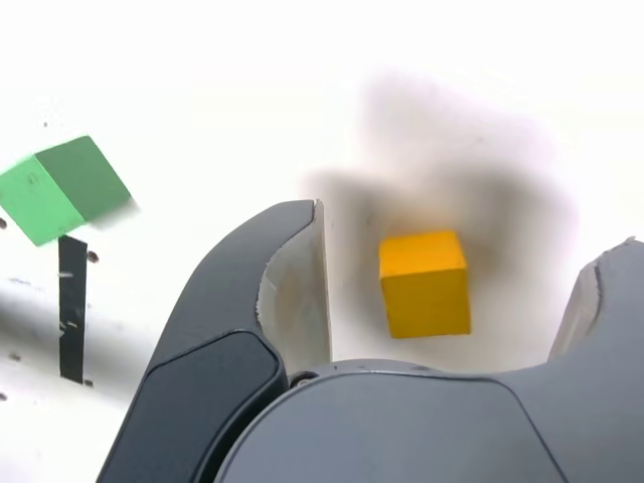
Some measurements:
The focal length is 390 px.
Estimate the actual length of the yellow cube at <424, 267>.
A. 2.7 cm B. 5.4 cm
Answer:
B
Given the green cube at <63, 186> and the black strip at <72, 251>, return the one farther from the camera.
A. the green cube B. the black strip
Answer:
B
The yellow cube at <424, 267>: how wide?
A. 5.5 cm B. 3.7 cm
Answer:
B
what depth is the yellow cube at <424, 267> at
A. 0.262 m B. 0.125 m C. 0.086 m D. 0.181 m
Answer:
D
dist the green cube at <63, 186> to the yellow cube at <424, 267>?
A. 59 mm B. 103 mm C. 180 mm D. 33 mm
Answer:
C
